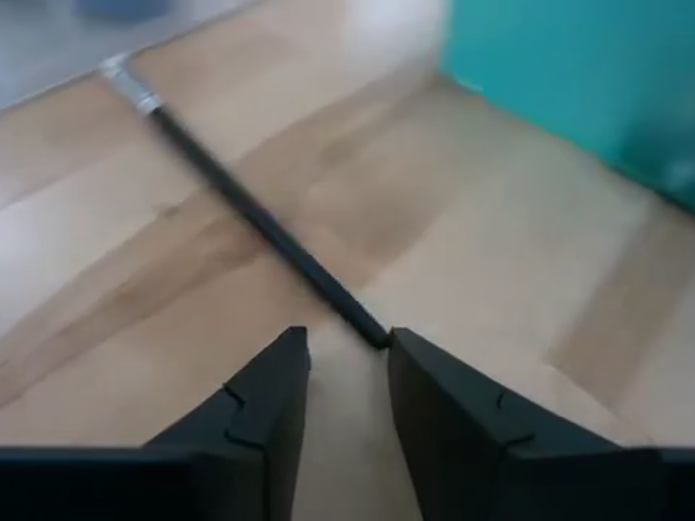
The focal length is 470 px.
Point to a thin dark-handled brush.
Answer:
[251, 210]

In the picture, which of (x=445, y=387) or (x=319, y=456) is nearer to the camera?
(x=445, y=387)

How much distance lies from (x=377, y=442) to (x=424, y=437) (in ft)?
0.07

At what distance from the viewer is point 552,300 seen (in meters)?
0.13

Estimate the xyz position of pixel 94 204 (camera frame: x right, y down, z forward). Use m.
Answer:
(-0.057, -0.013, 0.101)

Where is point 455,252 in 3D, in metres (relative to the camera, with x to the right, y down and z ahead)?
(0.030, -0.002, 0.136)

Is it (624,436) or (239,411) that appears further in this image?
(624,436)

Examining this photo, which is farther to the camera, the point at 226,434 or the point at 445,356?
the point at 445,356

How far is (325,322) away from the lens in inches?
4.58

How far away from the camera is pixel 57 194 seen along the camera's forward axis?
0.10 m

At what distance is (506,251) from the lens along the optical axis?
5.49 inches

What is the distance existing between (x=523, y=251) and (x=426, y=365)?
0.07 m

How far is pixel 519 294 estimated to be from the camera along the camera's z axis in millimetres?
133

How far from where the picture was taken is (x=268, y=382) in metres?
0.08

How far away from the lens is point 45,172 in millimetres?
103

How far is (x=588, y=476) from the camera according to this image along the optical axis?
44 millimetres

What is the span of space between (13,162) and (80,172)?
0.02m
